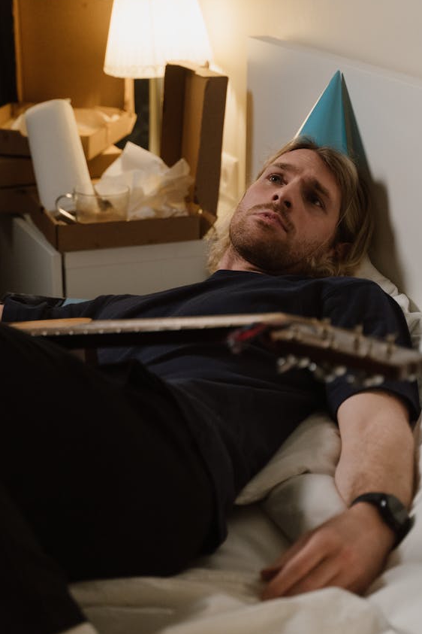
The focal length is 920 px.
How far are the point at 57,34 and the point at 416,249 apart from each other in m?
1.68

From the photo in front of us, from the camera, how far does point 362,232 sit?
5.80ft

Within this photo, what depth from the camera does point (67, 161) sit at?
2.35m

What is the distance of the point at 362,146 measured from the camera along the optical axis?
184cm

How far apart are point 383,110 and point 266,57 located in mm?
610

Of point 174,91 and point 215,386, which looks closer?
point 215,386

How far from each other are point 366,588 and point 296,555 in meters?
0.09

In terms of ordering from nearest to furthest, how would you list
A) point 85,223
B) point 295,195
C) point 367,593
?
point 367,593, point 295,195, point 85,223

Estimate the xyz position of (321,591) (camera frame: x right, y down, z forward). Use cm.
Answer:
(11, 29, 97)

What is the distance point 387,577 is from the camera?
1.05 meters

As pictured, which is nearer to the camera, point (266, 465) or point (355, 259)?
point (266, 465)

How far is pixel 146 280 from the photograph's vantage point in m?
2.35

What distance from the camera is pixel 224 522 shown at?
1.13 m

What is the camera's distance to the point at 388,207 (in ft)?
5.73

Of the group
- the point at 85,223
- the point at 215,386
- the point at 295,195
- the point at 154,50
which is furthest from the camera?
the point at 154,50

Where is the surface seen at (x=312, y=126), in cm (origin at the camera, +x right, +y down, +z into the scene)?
(21, -39, 188)

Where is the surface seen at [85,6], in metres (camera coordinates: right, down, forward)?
(-0.40, -0.98, 2.87)

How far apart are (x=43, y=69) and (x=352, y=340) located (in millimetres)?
2259

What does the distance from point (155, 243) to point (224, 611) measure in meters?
1.44

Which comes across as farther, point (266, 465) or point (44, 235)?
point (44, 235)

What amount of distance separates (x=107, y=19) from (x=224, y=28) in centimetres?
43

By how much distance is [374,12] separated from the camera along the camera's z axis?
1891 mm

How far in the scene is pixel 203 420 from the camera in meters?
1.14
